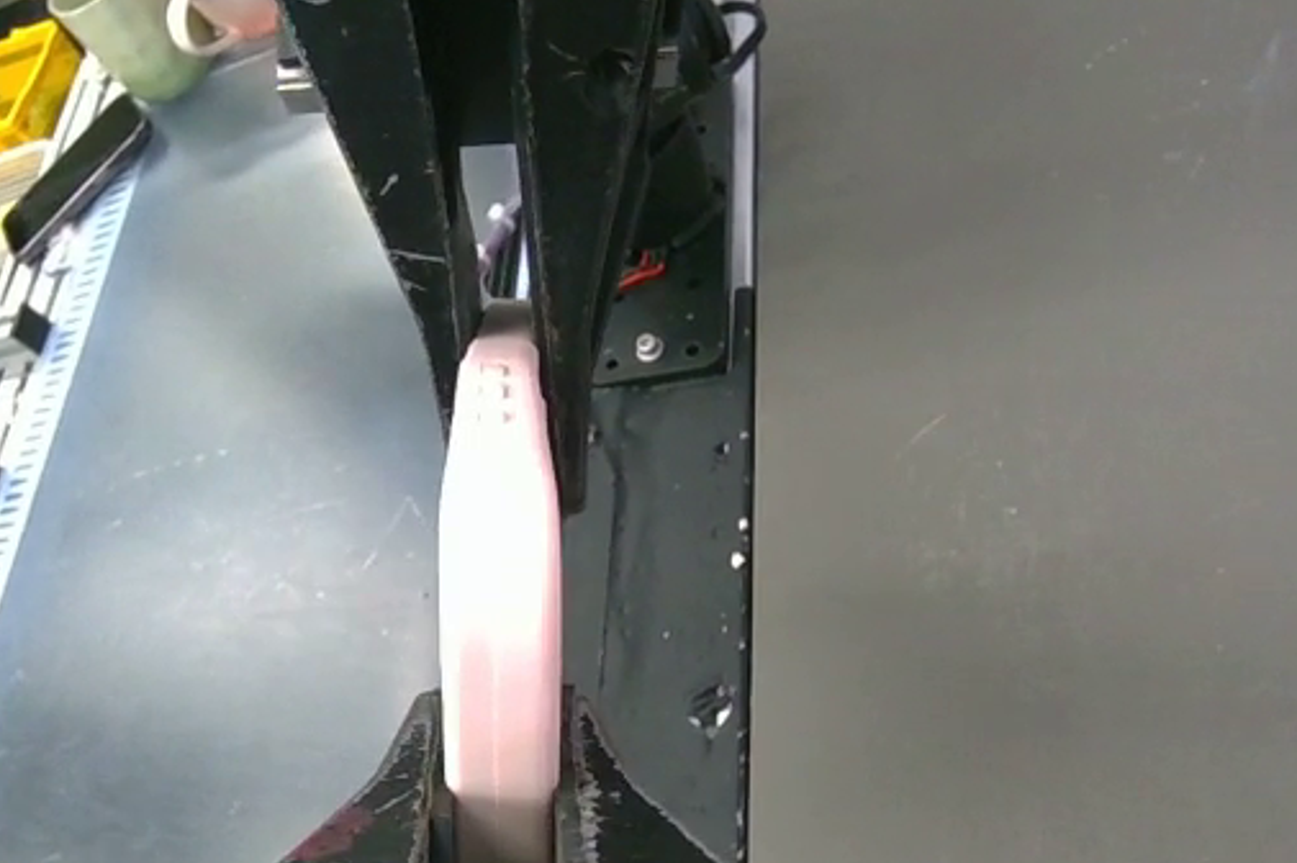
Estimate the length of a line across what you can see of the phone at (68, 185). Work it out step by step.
Actual span ≈ 14.5 cm
Endpoints: (10, 244), (143, 112)
Span in the image = sqrt((143 - 10)^2 + (244 - 112)^2) = 187 px
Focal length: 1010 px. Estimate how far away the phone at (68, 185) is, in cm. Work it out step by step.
Distance = focal length * actual span / span in the image = 1010 * 14.5 / 187 = 78.3 cm
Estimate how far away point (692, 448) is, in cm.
45.9
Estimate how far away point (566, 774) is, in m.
0.113
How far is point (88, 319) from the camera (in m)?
0.702
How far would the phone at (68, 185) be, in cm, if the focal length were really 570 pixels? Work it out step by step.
Distance = focal length * actual span / span in the image = 570 * 14.5 / 187 = 44.2 cm
